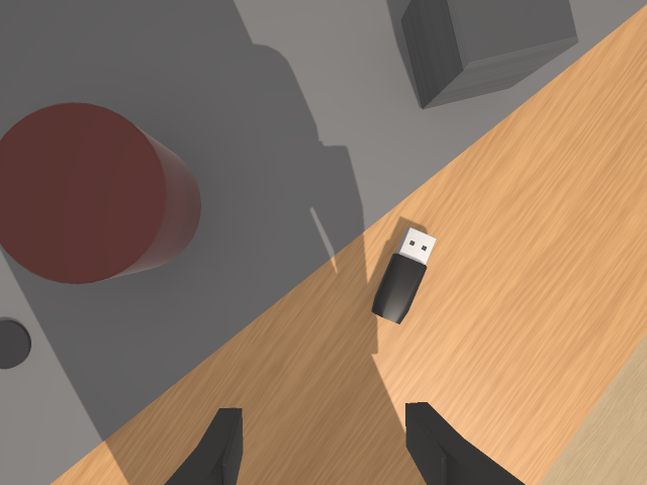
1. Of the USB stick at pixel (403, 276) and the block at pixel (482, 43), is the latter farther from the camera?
no
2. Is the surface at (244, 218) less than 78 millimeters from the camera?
no
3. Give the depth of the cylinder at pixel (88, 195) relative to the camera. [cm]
roughly 9.9 centimeters
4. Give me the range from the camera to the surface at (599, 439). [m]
roughly 1.052 meters
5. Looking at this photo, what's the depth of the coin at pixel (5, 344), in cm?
roughly 13.5 centimeters
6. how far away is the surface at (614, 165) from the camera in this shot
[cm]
roughly 16.2 centimeters
